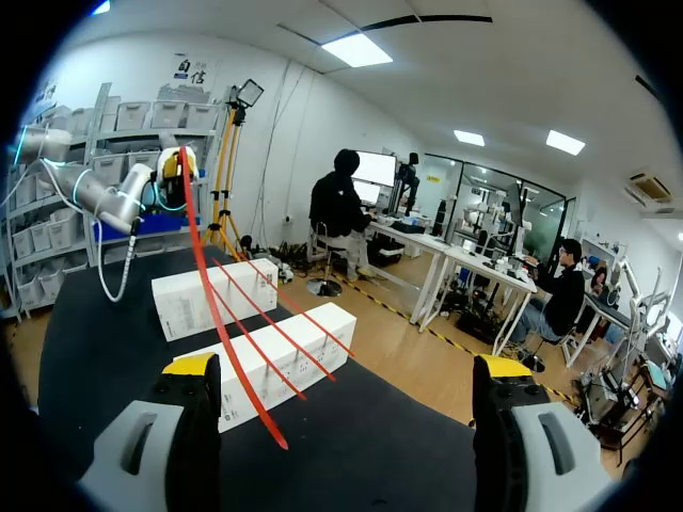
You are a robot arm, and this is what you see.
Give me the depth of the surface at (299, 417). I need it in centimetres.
Roughly 27.2 centimetres
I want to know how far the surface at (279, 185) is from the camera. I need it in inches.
Roughly 106.9 inches
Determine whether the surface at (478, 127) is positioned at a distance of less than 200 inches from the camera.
Yep
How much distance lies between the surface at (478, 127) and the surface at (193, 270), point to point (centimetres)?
Roughly 427.3 centimetres
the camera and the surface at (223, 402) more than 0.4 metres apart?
Nope
